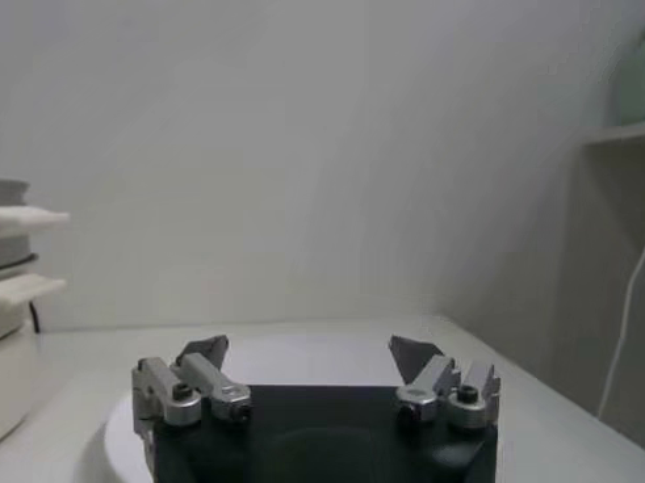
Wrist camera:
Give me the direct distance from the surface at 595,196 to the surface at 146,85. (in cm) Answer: 75.6 cm.
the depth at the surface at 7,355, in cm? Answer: 34.5 cm.
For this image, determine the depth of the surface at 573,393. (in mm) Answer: 814 mm.
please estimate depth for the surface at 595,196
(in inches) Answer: 30.1 in.
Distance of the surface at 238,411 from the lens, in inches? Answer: 5.5 in.
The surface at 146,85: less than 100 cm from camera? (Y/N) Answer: Y.
